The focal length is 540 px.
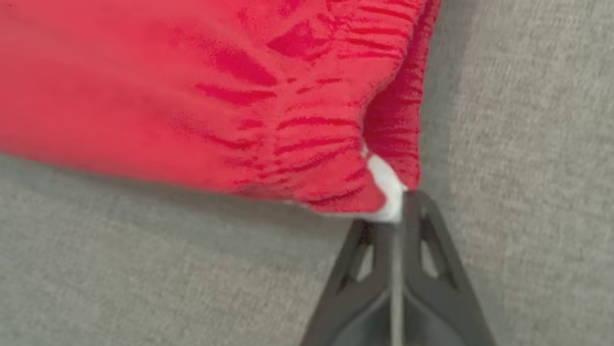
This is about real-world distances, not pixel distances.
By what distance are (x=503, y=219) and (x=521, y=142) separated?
0.84 inches

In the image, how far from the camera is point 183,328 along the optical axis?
16.7cm

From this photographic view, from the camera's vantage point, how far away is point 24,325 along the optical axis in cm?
19.7

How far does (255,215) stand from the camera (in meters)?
0.169

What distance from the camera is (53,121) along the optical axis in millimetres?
194

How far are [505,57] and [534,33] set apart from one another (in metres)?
0.010

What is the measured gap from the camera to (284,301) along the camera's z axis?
15.6 centimetres

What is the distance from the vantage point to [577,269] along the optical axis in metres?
0.123

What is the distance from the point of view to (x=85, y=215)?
20.1 centimetres

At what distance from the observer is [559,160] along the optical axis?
0.433 ft

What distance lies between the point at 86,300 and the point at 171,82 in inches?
3.03

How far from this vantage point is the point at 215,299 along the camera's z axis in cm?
16.6

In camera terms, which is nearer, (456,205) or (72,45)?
(456,205)

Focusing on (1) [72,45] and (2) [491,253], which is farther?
(1) [72,45]

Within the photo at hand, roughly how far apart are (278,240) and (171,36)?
77 millimetres

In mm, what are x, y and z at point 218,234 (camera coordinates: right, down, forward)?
(-27, 19, 173)

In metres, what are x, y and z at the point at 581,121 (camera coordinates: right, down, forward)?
(0.071, -0.013, 0.132)

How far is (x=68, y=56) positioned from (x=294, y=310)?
11.9cm

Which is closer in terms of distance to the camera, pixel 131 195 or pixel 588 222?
pixel 588 222

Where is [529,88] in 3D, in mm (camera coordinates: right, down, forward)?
(60, -23, 141)

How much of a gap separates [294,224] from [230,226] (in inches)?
0.86
